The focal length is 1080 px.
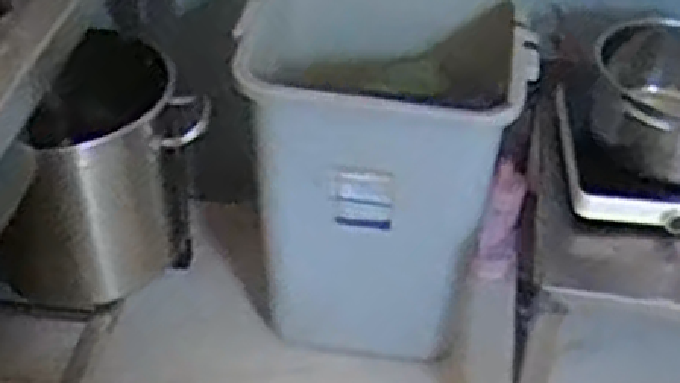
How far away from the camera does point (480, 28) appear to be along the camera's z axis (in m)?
1.583

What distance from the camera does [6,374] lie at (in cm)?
151.6

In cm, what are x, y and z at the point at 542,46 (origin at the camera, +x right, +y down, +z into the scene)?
(29.9, -21.4, 158.3)

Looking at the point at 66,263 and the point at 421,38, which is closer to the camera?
the point at 66,263

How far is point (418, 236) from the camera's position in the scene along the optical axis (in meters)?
1.540

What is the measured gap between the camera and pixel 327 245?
1584 millimetres

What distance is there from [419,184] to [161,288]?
1.463ft

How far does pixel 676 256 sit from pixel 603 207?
117 mm

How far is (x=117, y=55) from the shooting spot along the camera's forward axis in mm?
1681

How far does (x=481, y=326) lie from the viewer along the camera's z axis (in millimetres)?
1703

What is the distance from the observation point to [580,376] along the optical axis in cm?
157.3

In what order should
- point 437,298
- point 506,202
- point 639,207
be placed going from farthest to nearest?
1. point 506,202
2. point 437,298
3. point 639,207

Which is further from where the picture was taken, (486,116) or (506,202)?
(506,202)

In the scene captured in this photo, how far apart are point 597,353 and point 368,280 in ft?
1.161

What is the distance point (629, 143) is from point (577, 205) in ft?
0.366

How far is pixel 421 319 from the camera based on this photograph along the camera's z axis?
161.4 centimetres

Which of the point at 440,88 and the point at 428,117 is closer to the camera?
the point at 428,117

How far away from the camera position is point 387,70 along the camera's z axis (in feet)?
5.535

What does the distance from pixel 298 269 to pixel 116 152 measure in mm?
333

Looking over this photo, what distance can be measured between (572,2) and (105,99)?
29.94 inches

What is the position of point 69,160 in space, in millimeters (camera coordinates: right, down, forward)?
(-349, -40, 1418)

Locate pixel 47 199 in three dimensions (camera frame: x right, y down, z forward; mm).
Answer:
(-387, 11, 1459)

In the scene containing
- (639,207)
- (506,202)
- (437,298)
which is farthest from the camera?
(506,202)
